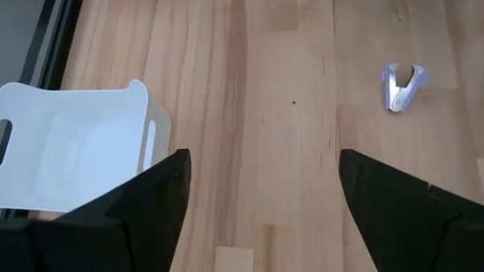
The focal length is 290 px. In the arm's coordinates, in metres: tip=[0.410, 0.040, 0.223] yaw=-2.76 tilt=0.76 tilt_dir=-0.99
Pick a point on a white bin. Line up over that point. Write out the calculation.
White bin: at (90, 135)
Spot straight below the gripper: (291, 209)
Offset right in the picture ≈ -0.259 m
Offset up in the picture ≈ 0.096 m
Picture right, in the arm's axes = (cos(yaw), sin(yaw)) = (cos(-2.76), sin(-2.76)) = (-0.928, -0.372)
Picture up, in the arm's axes = (-sin(yaw), cos(yaw)) = (0.372, -0.928)
Move = offset right · picture right + offset up · picture up = -0.259 · (-0.928, -0.372) + 0.096 · (0.372, -0.928) = (0.276, 0.007) m
Goal = tip + move = (0.410, 0.040) + (0.276, 0.007) = (0.686, 0.047) m
Length of the move = √(0.276² + 0.007²) = 0.276 m
Lined up before the move (within 0.02 m)? 0.276 ≥ 0.02, so no
